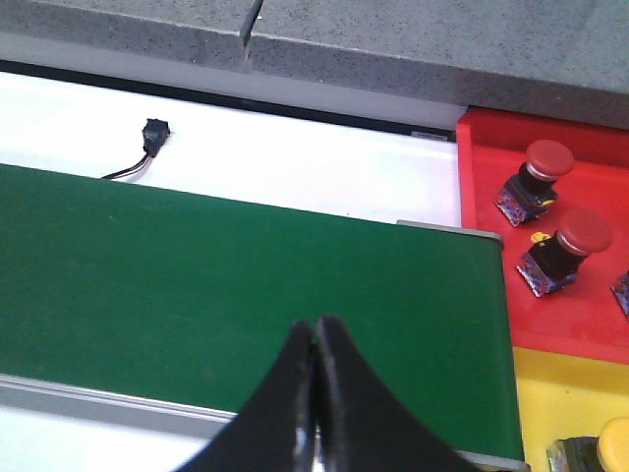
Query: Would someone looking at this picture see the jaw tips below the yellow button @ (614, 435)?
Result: No.
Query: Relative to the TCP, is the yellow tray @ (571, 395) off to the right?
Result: Yes.
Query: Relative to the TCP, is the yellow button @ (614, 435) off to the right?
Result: Yes.
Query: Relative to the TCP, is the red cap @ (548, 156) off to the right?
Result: Yes.
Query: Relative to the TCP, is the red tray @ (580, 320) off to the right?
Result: Yes.
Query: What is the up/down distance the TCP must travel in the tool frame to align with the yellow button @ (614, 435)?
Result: Down 0.130 m.
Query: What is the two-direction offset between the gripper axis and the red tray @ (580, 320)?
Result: Right 0.210 m, down 0.138 m.
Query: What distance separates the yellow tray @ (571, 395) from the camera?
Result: 0.355 m.
